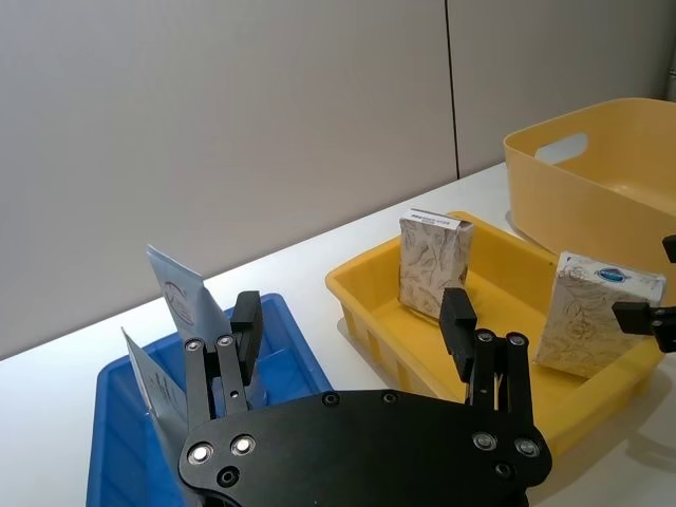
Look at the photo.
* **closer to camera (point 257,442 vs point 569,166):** point 257,442
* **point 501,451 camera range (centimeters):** 11
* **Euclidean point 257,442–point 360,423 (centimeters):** 3
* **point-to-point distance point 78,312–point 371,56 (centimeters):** 50
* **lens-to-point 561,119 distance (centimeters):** 52
